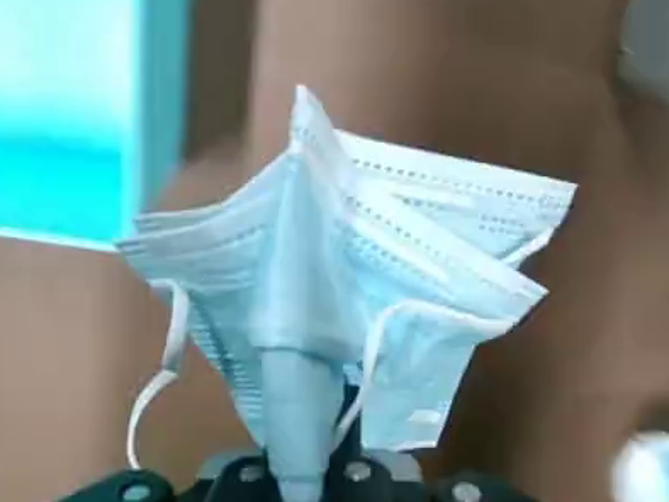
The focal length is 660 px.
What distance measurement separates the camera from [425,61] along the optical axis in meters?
0.377

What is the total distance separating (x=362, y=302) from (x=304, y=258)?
0.020 metres

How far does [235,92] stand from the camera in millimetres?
395

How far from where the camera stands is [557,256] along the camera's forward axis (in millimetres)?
421

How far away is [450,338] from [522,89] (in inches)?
10.55

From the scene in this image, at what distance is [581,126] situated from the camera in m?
0.385

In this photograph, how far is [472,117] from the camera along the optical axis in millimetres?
389

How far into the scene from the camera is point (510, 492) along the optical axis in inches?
4.17

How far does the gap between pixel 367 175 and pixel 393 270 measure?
21 mm

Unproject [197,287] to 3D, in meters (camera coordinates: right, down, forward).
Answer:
(-0.027, 0.007, 0.135)

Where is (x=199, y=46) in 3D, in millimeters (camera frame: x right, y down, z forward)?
(-79, -121, 384)

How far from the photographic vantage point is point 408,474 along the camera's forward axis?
5.07 inches

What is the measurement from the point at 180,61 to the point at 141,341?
20.9 centimetres

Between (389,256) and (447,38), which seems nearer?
(389,256)

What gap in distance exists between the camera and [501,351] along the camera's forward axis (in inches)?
17.88

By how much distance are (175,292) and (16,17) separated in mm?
332

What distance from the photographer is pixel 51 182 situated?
0.392 m

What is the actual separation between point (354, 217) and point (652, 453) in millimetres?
418

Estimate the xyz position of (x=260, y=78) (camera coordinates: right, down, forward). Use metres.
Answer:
(-0.044, -0.103, 0.390)

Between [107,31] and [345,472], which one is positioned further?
[107,31]

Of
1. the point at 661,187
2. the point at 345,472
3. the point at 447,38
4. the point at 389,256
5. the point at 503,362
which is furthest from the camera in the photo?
the point at 503,362

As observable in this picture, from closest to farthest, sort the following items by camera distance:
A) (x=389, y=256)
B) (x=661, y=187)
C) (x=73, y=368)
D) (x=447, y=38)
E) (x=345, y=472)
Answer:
(x=345, y=472) → (x=389, y=256) → (x=447, y=38) → (x=661, y=187) → (x=73, y=368)

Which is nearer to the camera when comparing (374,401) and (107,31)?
(374,401)
